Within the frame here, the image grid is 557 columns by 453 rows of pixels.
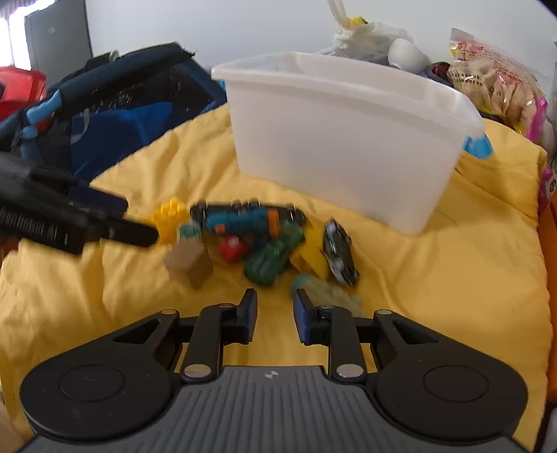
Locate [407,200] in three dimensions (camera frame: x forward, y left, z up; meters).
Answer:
(0.212, -0.116, 0.034)

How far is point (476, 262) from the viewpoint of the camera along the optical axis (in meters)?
0.20

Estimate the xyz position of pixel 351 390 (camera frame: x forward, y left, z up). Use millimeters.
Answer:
(50, -17, -34)

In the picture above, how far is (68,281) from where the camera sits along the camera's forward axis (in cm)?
18.7

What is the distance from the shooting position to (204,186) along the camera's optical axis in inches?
10.88

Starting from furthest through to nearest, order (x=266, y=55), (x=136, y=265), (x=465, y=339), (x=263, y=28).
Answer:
(x=263, y=28)
(x=266, y=55)
(x=136, y=265)
(x=465, y=339)

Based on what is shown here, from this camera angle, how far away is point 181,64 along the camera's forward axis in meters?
0.54

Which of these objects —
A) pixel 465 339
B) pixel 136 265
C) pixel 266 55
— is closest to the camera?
pixel 465 339

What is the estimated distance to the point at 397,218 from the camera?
229mm

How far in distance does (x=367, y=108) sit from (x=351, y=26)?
371 millimetres

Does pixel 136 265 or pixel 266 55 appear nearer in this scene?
pixel 136 265

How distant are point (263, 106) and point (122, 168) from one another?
217 mm

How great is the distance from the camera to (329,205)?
25.9 cm

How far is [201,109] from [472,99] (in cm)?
65.2

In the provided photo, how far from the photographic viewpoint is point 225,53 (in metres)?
0.71

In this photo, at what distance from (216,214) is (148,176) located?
137 millimetres

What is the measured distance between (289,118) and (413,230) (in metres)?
0.16

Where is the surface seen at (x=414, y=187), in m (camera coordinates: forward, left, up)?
(0.199, -0.117, 0.044)

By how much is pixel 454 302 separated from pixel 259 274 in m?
0.17

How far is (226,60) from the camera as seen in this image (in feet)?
2.37

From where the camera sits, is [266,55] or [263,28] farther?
[263,28]

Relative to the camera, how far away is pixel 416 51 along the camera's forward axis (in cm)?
36.7
